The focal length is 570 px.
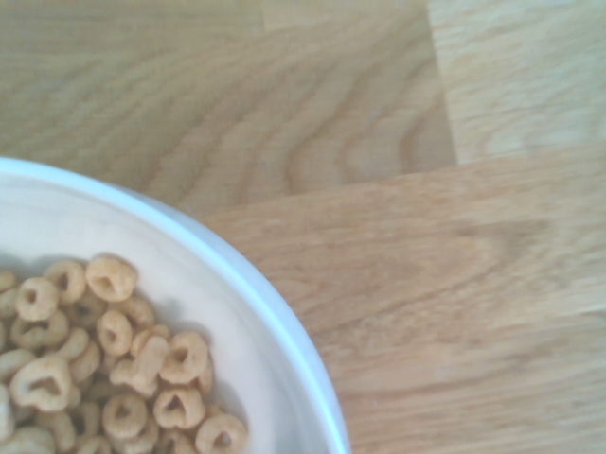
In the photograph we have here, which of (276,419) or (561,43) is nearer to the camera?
(276,419)

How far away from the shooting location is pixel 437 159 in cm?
17.3

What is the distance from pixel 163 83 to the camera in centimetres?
17.4

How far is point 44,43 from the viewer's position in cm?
17.4

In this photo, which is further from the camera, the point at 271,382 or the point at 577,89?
the point at 577,89

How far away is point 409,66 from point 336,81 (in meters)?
0.023

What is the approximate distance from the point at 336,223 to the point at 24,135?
3.80 inches

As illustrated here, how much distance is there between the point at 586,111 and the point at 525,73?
0.022 meters

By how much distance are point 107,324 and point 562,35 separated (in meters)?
0.158

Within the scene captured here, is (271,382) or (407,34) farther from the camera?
(407,34)

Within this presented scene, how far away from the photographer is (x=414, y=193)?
6.80 inches

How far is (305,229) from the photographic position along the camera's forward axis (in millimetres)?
171

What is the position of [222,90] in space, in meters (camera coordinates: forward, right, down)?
(0.174, -0.025, -0.040)

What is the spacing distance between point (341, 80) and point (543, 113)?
6.2cm

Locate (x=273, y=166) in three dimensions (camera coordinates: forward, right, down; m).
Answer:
(0.172, -0.009, -0.017)

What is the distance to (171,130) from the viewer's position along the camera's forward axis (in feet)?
0.567

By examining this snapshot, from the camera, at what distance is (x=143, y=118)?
0.173 m

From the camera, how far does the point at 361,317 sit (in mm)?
170

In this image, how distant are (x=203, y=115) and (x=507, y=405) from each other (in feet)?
0.408

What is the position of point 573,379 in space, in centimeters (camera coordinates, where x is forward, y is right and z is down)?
(17.0, 7.9, 4.6)

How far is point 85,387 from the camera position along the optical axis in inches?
6.07
